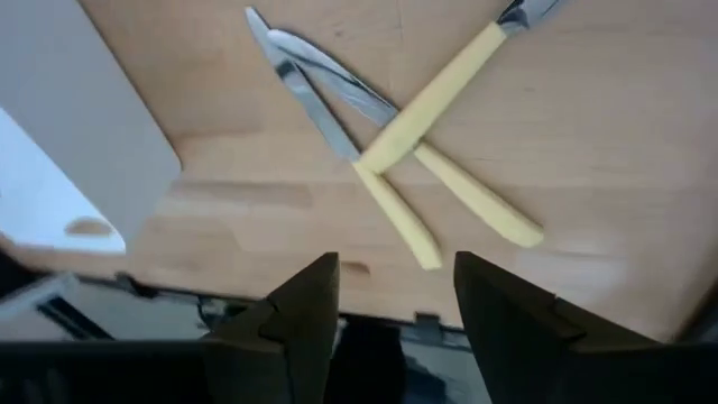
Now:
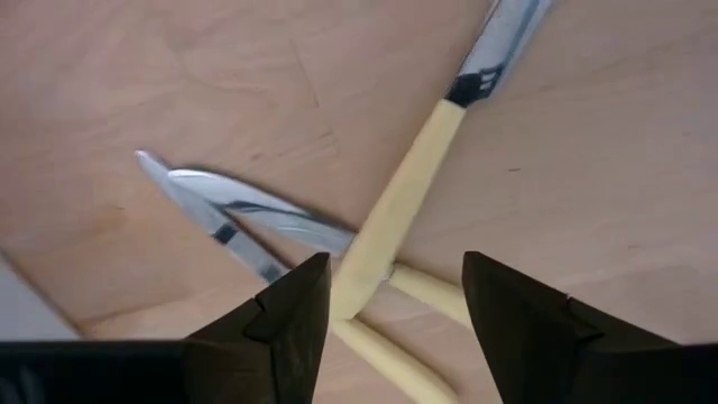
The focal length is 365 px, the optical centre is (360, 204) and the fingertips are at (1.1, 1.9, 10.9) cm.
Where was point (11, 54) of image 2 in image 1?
out of view
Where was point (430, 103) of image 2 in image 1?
[484, 22]
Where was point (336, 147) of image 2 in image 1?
[401, 40]
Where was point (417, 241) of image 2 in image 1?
[444, 126]
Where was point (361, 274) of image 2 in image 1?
[395, 142]
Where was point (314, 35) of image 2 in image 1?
out of view
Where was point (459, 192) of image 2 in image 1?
[485, 97]
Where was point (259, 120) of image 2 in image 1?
[349, 4]
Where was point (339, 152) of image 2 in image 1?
[403, 44]
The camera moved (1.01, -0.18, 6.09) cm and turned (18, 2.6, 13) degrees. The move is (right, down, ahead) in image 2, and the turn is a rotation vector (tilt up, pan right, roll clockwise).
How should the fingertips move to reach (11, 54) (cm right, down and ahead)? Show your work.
In image 1: out of view, so can't triangulate
Depth ≈ 14.5 cm
Right of the camera = (x − centre x) × depth ÷ focal length = (11 − 360) × 14.5 ÷ 365 = -13.9 cm
Down from the camera = (y − centre y) × depth ÷ focal length = (54 − 204) × 14.5 ÷ 365 = -6.0 cm
From the fingertips = (right, down, depth) − fingertips = (-13.9, -6.0, 14.5) − (1.1, 1.9, 10.9) = (-15.0, -7.9, 3.6) cm
Between the fingers? no
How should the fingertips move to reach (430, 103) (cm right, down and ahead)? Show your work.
In image 1: (484, 22)
Lens distortion: small, but the parallax is too slight for a reliable depth
Depth ≈ 14.2 cm
Right of the camera = (x − centre x) × depth ÷ focal length = (430 − 360) × 14.2 ÷ 365 = 2.7 cm
Down from the camera = (y − centre y) × depth ÷ focal length = (103 − 204) × 14.2 ÷ 365 = -3.9 cm
From the fingertips = (right, down, depth) − fingertips = (2.7, -3.9, 14.2) − (1.1, 1.9, 10.9) = (1.6, -5.8, 3.3) cm
Between the fingers? no
